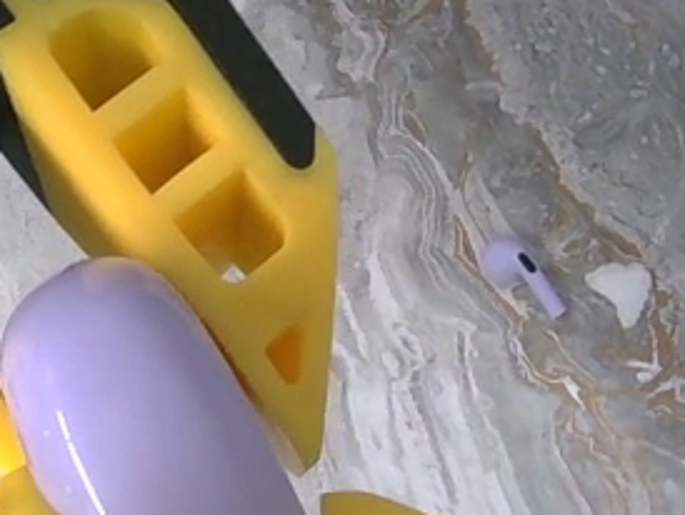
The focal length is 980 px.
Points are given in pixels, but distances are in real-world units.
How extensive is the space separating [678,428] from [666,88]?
11.7 cm

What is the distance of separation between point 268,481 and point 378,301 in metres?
0.274

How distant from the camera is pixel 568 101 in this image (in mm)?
363

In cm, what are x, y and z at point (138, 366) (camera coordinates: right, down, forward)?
(-1.7, 0.9, 8.1)

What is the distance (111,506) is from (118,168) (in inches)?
1.64

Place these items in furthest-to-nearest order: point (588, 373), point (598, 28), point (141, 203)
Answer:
point (598, 28), point (588, 373), point (141, 203)

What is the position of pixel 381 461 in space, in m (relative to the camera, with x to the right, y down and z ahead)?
(0.012, 0.067, 0.336)

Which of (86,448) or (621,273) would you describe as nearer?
(86,448)

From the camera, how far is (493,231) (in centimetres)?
35.3

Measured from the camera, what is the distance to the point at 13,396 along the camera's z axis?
0.273 ft

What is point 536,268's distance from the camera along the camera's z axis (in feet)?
1.101

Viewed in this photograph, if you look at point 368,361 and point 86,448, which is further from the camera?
point 368,361

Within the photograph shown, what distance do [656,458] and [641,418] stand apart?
0.041 ft

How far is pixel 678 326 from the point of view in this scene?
0.328 metres

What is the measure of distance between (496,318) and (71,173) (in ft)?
0.823

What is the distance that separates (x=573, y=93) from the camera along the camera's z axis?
1.190 feet

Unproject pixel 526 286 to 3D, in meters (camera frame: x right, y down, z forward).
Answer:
(0.061, 0.009, 0.344)

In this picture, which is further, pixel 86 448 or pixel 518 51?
pixel 518 51

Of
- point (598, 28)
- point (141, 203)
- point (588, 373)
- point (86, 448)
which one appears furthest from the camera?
point (598, 28)

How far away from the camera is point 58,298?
84mm

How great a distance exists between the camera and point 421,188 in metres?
0.365

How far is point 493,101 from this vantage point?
0.370m
